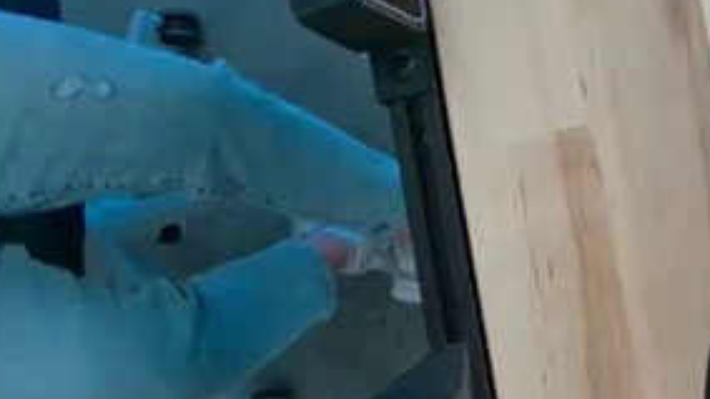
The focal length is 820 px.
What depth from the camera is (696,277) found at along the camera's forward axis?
0.250 metres

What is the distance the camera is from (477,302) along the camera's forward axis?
0.288 metres

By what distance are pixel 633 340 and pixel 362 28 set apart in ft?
0.451

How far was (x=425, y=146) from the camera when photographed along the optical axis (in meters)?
0.302

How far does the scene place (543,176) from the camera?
0.913 feet

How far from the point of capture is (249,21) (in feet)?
4.363

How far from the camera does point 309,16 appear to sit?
266 millimetres

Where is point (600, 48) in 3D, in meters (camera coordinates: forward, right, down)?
(0.271, 0.084, -0.052)

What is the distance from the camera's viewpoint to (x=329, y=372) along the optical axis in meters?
1.220

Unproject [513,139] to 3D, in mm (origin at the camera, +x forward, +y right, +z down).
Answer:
(285, 56, -21)

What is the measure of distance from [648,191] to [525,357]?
0.071 m

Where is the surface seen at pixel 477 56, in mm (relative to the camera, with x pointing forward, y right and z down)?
(294, 45, -52)

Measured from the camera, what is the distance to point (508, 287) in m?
0.282

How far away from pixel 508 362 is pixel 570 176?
0.225ft

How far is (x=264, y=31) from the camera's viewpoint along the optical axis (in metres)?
1.314

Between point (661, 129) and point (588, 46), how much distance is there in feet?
0.128
